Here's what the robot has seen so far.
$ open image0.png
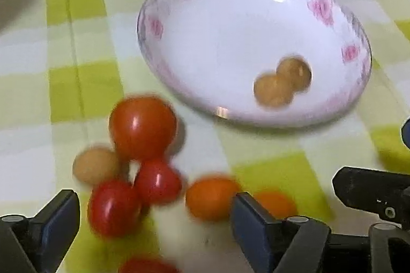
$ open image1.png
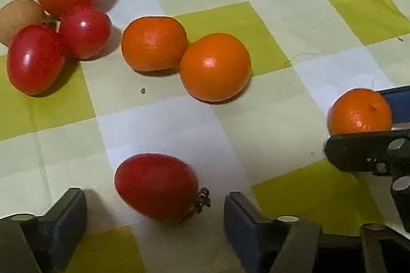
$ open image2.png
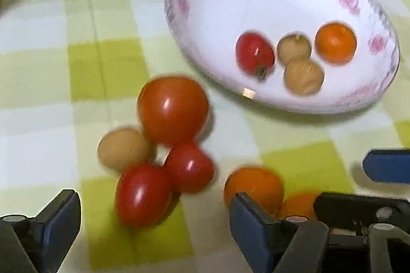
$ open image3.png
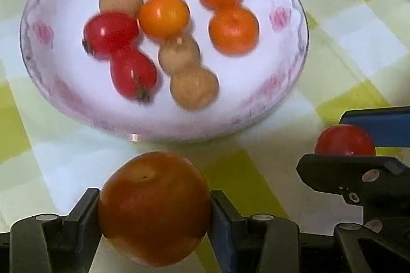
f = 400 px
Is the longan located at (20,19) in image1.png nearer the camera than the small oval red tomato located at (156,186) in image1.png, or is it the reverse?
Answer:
I'd say the small oval red tomato.
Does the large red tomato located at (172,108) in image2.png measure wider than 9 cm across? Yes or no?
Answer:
no
